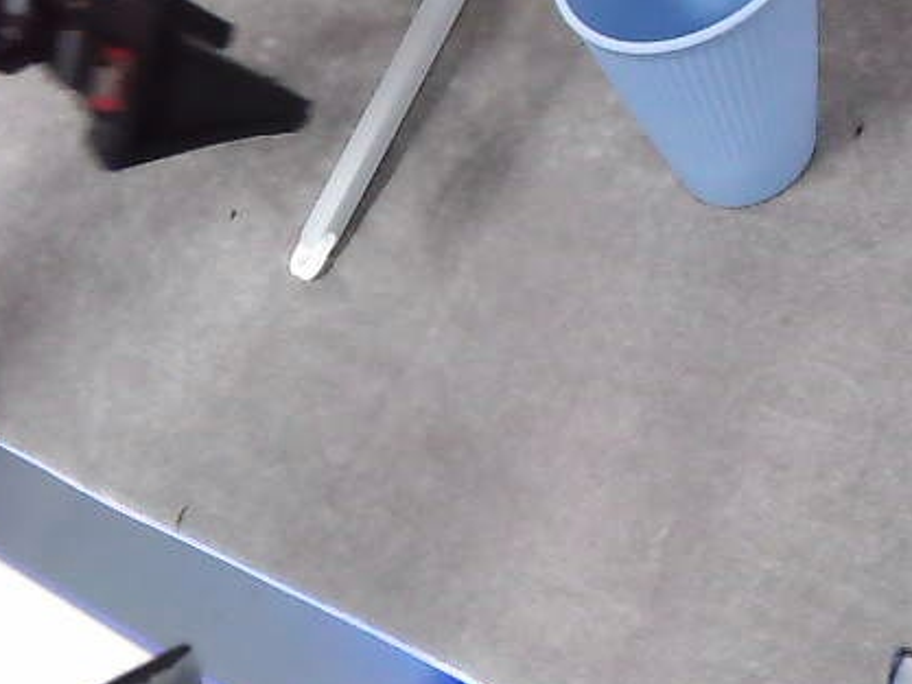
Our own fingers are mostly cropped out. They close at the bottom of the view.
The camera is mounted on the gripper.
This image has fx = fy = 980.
Work out how the tool tip must move in its own frame to touch the cup. [cm]
Right: 4.6 centimeters / up: 8.8 centimeters / forward: 20.3 centimeters

